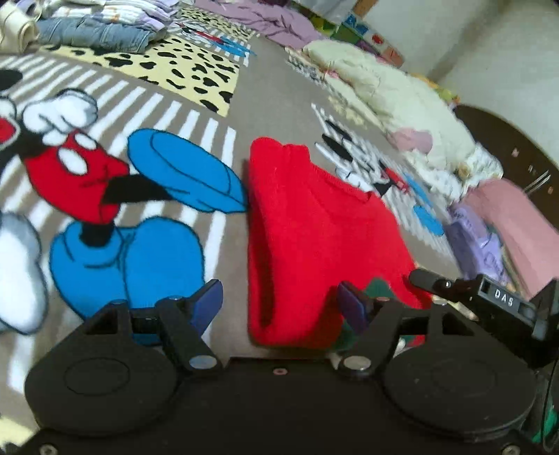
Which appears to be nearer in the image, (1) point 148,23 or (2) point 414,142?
(1) point 148,23

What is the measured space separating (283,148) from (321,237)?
0.093 meters

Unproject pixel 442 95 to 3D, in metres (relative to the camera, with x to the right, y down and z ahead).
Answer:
(0.975, -0.782, 1.209)

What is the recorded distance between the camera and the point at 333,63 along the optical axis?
0.880 metres

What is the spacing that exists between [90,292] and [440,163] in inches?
39.90

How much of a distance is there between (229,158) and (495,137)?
1407 mm

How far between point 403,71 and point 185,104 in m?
1.809

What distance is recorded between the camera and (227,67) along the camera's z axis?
0.405 m

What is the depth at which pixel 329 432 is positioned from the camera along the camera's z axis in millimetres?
38

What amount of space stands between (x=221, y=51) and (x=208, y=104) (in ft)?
0.947

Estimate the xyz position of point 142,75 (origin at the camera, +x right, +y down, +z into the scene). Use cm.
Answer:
(-16.5, -17.8, 23.9)

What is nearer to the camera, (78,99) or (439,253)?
(78,99)

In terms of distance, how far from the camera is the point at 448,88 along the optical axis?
1.364 meters

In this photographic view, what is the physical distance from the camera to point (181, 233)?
160mm

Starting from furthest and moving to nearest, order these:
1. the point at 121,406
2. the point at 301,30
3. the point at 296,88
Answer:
the point at 301,30 → the point at 296,88 → the point at 121,406

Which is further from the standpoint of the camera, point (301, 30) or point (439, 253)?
point (301, 30)

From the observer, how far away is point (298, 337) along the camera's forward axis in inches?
5.43

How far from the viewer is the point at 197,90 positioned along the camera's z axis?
0.944 ft

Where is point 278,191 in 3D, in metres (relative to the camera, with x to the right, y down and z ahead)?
(-0.002, -0.025, 0.194)

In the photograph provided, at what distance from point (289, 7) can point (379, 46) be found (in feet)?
2.072

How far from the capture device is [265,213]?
18.0cm

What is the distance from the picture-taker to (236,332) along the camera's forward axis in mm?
142

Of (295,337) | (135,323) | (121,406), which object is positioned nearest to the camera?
(121,406)
